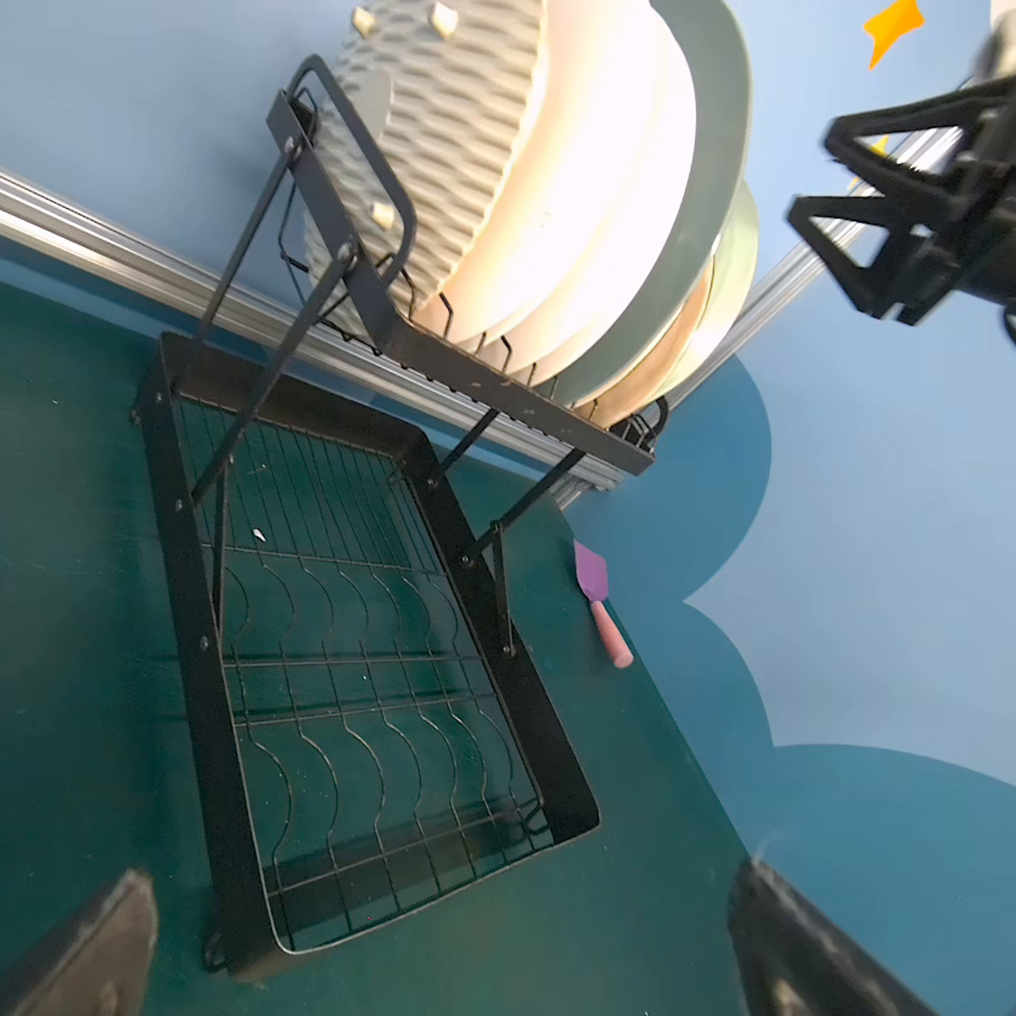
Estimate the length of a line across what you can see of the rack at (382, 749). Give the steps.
Actual size ≈ 42.9 cm
Opposite edges: (362, 126), (462, 889)
Apparent size = √((462 - 362)² + (889 - 126)²) = 770 px
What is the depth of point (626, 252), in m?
0.272
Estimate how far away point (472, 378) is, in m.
0.278
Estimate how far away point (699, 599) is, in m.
0.790
